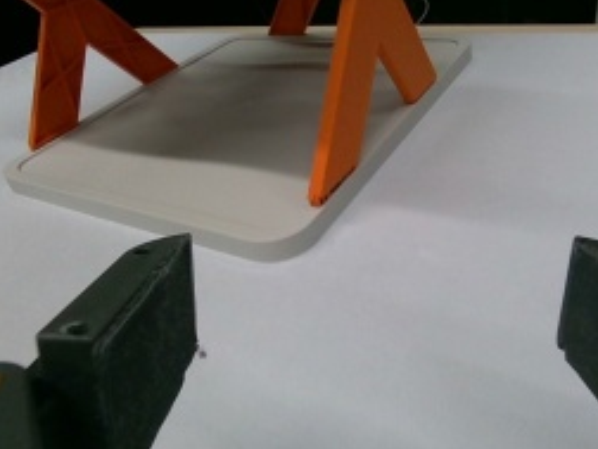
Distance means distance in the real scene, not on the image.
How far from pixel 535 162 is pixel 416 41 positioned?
0.095 metres

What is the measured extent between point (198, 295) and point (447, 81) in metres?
0.223

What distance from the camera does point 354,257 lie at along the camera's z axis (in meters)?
0.226

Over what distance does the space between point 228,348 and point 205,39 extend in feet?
1.467

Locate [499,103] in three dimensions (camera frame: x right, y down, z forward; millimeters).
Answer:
(124, -74, 310)

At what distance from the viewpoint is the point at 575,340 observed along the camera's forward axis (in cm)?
9.0

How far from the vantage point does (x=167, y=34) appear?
61.2cm

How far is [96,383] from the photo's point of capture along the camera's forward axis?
6.6 cm

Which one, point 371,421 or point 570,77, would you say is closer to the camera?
point 371,421

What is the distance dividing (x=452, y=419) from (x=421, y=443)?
12 millimetres

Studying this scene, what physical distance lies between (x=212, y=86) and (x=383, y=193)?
20.1 centimetres

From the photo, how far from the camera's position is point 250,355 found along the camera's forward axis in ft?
0.636

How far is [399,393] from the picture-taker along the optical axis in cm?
16.8

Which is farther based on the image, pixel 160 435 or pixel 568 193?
pixel 568 193

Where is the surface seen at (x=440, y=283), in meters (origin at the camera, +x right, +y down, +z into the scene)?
(0.057, 0.024, 0.203)

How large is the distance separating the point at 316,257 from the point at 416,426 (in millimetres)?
92

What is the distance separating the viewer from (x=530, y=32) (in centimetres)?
39.3

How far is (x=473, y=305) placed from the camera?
19.1cm

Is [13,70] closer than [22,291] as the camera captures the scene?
No

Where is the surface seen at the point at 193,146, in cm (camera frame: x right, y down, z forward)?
(-6.5, -4.9, 32.6)

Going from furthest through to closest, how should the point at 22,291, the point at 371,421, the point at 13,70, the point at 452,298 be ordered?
the point at 13,70 > the point at 22,291 > the point at 452,298 > the point at 371,421

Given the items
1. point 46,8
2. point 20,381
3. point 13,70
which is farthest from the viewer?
point 13,70

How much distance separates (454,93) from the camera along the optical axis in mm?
334
